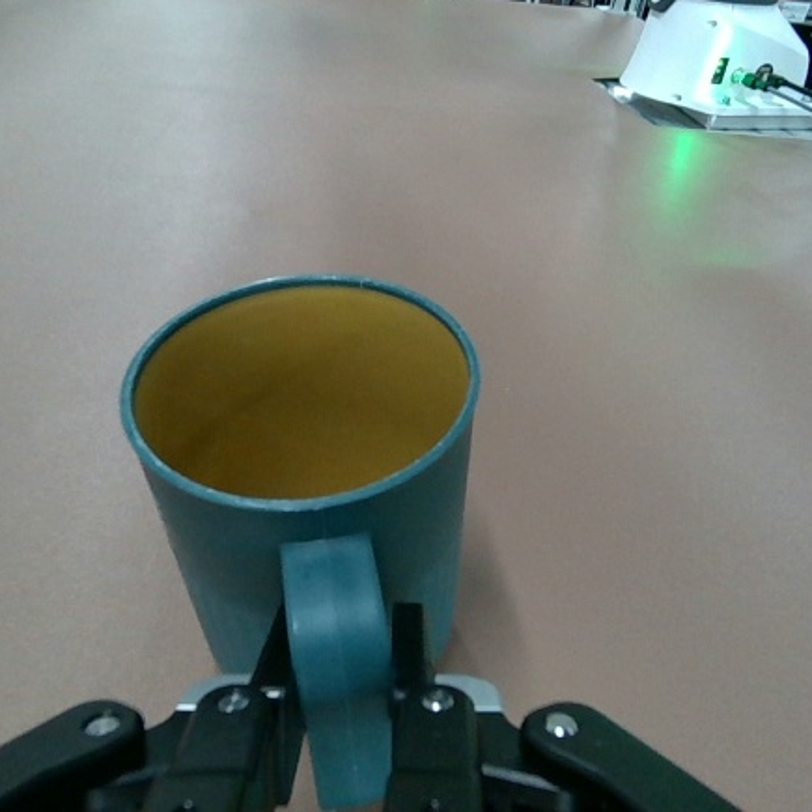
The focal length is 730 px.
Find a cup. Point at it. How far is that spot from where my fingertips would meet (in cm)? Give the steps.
Where the fingertips would meet: pixel (350, 645), depth ~ 16.4 cm
Cup: pixel (297, 411), depth ~ 21.6 cm
Ahead = object depth - fingertip depth = 21.6 - 16.4 = 5.2 cm
Right of the fingertips ~ -1.9 cm
Down from the fingertips ~ -5.0 cm
Straight-line distance = sqrt(ahead**2 + right**2 + down**2) = sqrt(5.2**2 + (-1.9)**2 + (-5.0)**2) = 7.5 cm
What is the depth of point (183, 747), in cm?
10.2
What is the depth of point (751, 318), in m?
0.42
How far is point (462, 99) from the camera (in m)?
0.76
